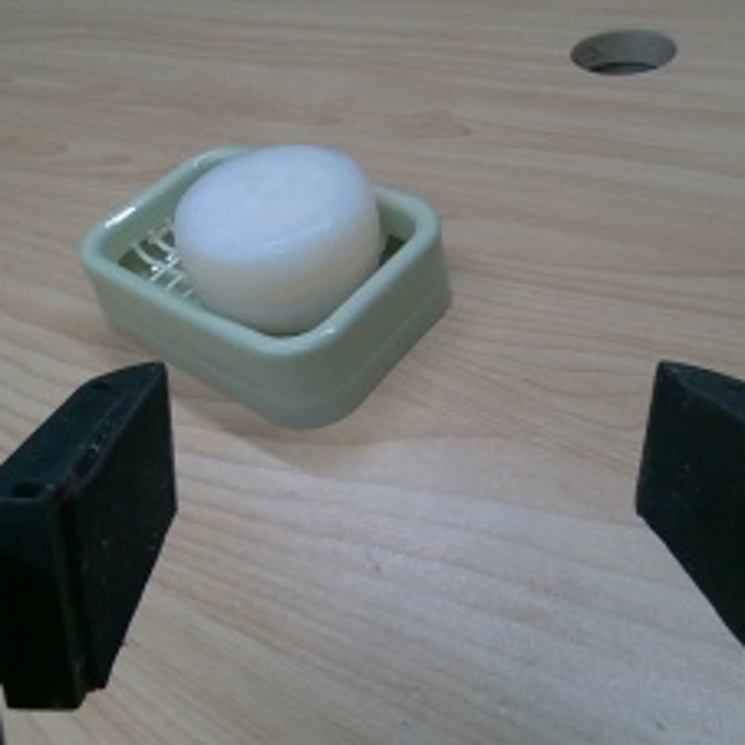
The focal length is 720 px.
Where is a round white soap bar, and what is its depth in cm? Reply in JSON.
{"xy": [278, 238], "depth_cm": 21.2}
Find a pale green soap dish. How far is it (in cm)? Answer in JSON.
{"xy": [304, 374], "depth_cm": 21.2}
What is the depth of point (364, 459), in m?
0.216
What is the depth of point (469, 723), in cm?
16.2
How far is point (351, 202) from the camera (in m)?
0.220
